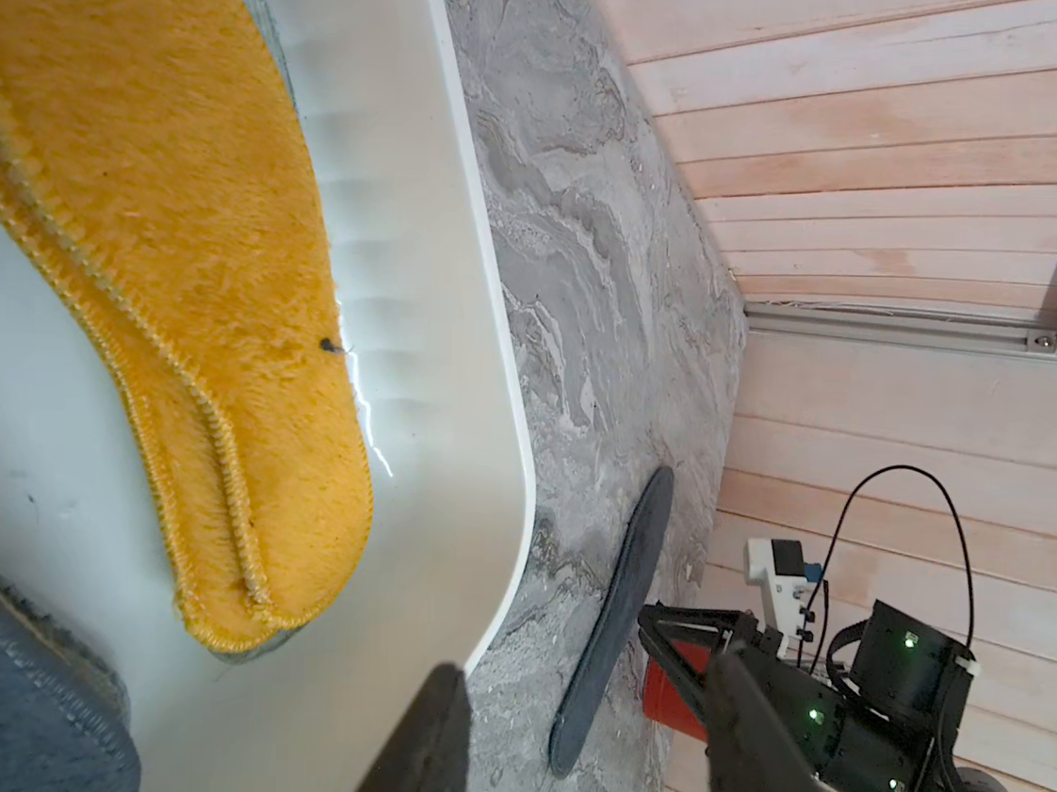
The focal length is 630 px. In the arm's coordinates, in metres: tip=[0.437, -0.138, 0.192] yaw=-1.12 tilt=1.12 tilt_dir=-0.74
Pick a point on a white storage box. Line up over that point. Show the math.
White storage box: at (488, 338)
Where the gripper would land: (43, 492)
Error right in the image ~ 0.114 m
Error up in the image ~ 0.028 m
Image right, in the arm's axes = (cos(yaw), sin(yaw)) = (cos(-1.12), sin(-1.12)) = (0.436, -0.900)
Image up, in the arm's axes = (-sin(yaw), cos(yaw)) = (0.900, 0.436)
Move = error right * image right + error up * image up = 0.114 * (0.436, -0.900) + 0.028 * (0.900, 0.436) = (0.075, -0.090) m
Goal = tip + move = (0.437, -0.138) + (0.075, -0.090) = (0.512, -0.228) m
Distance to move = sqrt(0.075**2 + (-0.090)**2) = 0.117 m
Lined up before moving (within 0.02 m)? 0.117 >= 0.02, so no
